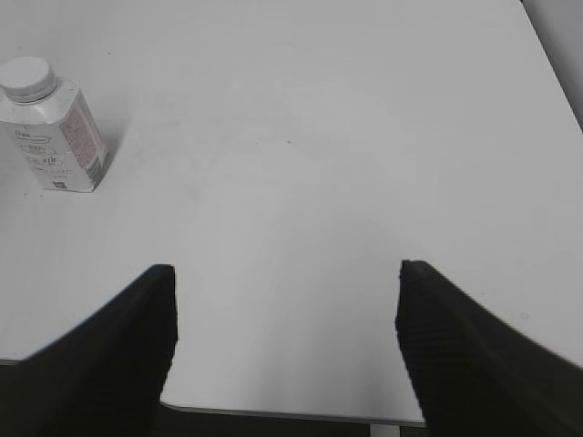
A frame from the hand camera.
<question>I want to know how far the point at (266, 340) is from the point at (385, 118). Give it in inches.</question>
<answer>Around 11.2 in, point to point.</answer>
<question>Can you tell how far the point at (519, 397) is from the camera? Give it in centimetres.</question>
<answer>6.4 cm.</answer>
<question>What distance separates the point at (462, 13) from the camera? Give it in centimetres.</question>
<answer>It's 63.6 cm away.</answer>
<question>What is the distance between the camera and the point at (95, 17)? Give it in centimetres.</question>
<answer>Maybe 61.8 cm.</answer>
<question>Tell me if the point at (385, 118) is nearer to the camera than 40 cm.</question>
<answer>no</answer>
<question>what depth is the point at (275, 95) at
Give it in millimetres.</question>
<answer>About 528 mm from the camera.</answer>
